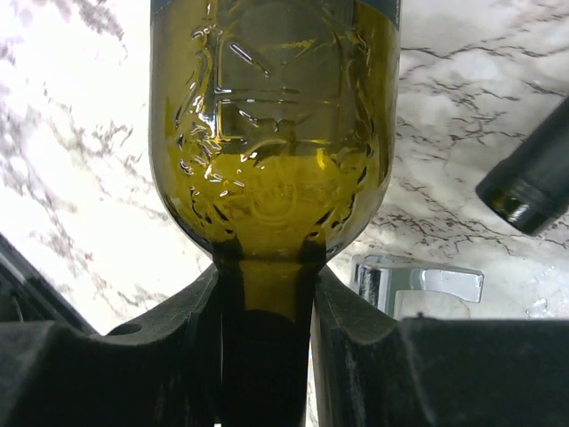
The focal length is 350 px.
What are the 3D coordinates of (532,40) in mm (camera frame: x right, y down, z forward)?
(112, -80, 157)

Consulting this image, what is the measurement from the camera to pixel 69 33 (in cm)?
32.7

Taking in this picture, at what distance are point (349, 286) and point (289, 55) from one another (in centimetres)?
14.9

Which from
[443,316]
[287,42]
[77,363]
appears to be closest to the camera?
[77,363]

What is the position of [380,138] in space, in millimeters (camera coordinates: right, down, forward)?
(23, -20, 88)

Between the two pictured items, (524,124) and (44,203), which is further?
(44,203)

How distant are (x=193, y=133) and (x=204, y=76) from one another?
13mm

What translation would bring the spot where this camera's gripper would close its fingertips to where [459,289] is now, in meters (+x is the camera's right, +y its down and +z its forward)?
(0.095, 0.018, 0.030)

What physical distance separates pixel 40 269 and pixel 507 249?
0.482 m

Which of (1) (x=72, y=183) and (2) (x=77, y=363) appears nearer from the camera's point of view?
(2) (x=77, y=363)

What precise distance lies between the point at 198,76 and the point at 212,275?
0.063 metres

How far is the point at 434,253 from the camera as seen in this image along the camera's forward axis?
191mm

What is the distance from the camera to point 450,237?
0.186 metres

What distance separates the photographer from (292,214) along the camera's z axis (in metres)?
0.082

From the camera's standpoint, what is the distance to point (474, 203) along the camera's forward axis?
17.8cm

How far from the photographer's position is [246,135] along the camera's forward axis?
0.257ft

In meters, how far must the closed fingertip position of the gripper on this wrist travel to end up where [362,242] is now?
0.080

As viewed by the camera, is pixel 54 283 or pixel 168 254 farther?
pixel 54 283

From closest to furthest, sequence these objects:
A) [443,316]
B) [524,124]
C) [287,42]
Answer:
[287,42] → [524,124] → [443,316]

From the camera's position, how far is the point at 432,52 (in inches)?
6.99

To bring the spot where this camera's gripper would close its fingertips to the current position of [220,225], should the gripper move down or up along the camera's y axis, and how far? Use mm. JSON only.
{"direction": "up", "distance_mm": 17}

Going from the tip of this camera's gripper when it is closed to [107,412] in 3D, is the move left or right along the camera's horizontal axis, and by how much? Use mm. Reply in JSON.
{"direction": "left", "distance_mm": 20}

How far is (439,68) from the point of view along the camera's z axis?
17.7 cm

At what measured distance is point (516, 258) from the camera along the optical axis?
0.172 meters

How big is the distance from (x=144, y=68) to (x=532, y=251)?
297 millimetres

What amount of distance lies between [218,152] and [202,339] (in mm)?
46

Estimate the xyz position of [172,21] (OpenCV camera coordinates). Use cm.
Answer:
(-2.7, -4.6, 8.1)
